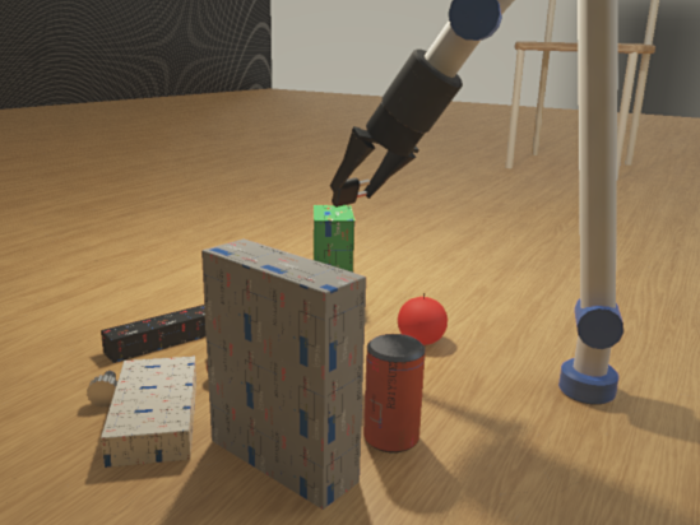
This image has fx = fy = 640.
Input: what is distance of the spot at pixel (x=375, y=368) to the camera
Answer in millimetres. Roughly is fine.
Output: 701 mm
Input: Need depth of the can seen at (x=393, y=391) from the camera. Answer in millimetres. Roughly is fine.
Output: 699 mm
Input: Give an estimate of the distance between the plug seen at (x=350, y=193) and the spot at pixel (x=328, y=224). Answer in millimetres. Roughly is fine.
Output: 180 mm
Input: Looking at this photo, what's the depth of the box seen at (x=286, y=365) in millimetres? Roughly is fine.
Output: 621 mm
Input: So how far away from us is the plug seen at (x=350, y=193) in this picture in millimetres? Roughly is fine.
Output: 859 mm
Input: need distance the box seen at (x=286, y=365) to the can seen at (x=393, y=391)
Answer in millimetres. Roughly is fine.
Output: 141 mm
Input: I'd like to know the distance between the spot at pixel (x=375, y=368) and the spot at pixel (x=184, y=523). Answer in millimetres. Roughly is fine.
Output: 245 mm
